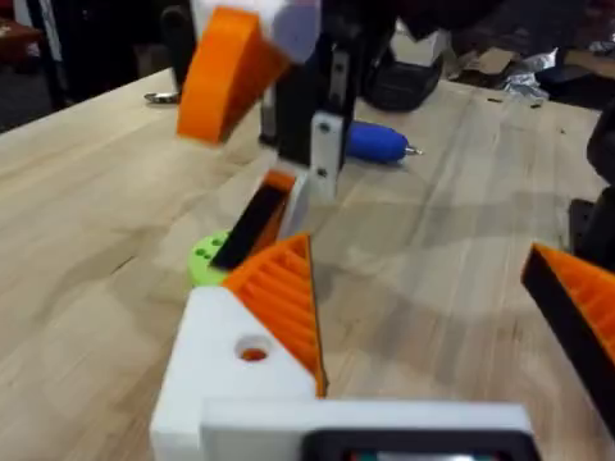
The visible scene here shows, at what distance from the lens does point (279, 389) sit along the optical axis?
4.70 inches

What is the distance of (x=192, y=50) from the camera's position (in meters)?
0.352

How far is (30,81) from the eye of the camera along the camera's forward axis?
3207mm

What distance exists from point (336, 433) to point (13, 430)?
282mm

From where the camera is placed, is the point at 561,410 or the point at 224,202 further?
the point at 224,202

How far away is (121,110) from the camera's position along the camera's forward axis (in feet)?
2.316

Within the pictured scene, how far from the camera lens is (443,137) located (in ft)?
2.312

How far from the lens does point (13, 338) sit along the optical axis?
1.143 ft

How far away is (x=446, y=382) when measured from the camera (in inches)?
13.49

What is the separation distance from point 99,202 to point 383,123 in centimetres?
43.4

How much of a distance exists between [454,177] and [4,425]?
52.7cm

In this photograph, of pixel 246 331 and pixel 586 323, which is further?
pixel 586 323

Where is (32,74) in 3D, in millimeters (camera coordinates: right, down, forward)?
(-1928, -1092, 3302)

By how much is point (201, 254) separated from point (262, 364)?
0.302 meters

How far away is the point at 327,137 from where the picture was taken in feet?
0.967

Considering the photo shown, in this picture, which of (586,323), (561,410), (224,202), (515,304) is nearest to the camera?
(586,323)

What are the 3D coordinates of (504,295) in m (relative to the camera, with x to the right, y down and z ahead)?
(0.180, 0.059, 0.425)

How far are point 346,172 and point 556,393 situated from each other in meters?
0.345

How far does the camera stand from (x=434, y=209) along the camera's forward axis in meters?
0.536

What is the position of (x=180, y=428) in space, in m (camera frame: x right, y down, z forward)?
(-0.030, 0.046, 0.109)

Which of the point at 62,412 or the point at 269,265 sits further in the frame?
the point at 62,412

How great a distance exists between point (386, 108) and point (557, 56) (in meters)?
1.015

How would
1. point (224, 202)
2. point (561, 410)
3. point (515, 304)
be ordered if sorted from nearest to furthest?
point (561, 410), point (515, 304), point (224, 202)
